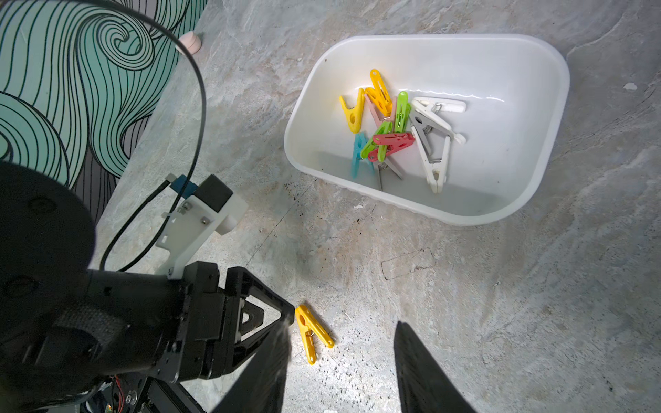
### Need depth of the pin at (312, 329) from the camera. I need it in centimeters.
25.3

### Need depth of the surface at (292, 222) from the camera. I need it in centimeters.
31.1

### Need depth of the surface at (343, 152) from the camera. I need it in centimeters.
31.0

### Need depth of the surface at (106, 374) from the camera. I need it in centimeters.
12.9

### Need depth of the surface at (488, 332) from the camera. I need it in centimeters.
20.4

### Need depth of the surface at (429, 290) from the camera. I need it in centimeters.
22.9

